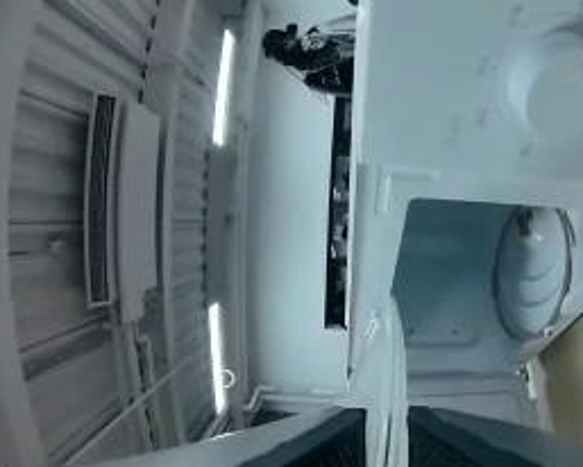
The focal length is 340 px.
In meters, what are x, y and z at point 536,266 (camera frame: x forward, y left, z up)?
(0.324, -0.278, -0.038)

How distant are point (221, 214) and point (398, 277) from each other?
4106 mm

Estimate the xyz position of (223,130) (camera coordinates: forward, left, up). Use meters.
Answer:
(3.640, 0.738, 1.078)

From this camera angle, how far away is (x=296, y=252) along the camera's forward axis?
4.668 m

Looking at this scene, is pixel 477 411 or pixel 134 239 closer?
pixel 477 411

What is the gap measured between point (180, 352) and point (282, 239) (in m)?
1.896

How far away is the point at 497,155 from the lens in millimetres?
123

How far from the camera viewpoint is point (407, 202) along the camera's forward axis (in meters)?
0.194

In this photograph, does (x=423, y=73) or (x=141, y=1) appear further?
(x=141, y=1)

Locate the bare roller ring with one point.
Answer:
(529, 261)

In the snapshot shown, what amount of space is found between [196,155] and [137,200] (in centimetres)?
163.8

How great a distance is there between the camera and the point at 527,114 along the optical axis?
0.092m

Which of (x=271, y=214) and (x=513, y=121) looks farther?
(x=271, y=214)

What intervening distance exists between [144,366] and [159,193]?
148.3 cm

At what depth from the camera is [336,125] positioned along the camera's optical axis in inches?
174.93

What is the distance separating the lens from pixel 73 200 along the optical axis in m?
2.447

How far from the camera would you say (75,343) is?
2.431 metres

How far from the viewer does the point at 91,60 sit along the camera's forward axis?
2413 mm
